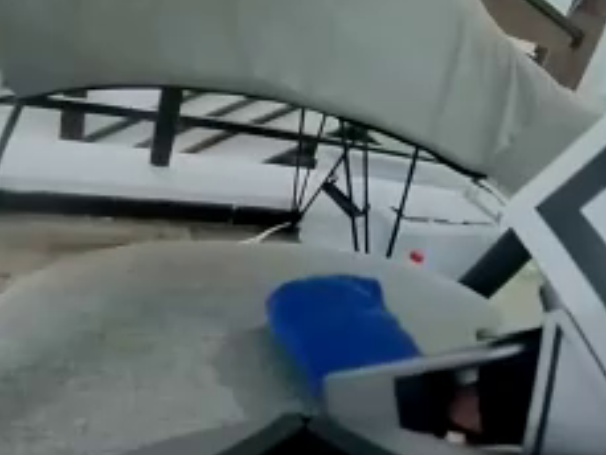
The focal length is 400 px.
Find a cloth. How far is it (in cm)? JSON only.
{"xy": [340, 326], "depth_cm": 18.9}
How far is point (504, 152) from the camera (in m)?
0.35
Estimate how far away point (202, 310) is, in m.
0.23
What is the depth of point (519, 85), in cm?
33.0
